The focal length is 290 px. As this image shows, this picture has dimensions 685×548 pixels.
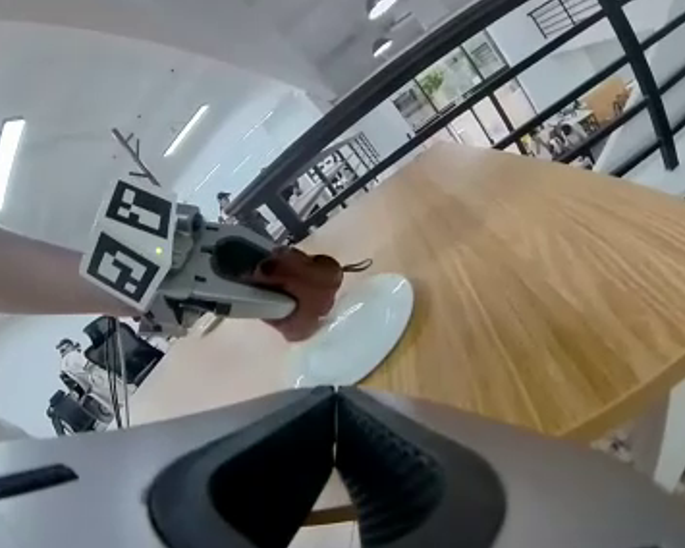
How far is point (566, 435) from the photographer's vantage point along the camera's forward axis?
0.101m

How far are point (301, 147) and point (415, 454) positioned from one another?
3.135ft

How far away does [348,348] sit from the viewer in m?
0.264

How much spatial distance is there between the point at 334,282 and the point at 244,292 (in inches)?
3.44

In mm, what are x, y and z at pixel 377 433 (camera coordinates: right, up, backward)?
(11, -49, -84)

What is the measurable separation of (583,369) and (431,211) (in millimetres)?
320

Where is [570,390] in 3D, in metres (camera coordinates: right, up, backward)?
(0.106, -0.057, -0.114)

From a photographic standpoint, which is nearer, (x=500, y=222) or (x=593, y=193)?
(x=593, y=193)

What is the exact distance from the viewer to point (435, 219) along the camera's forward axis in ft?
1.225

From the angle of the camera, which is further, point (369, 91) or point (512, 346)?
point (369, 91)

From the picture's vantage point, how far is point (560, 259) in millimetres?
176

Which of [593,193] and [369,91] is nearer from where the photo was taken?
[593,193]

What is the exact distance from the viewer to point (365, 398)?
100mm

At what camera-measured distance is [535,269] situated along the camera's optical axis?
187 mm

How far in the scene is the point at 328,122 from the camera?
842mm

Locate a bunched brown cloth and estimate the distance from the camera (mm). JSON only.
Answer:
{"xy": [300, 286], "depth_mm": 271}

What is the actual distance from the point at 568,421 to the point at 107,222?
28.9 cm

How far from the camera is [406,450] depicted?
0.072 meters

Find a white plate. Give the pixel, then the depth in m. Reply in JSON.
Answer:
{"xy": [356, 330], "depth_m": 0.279}
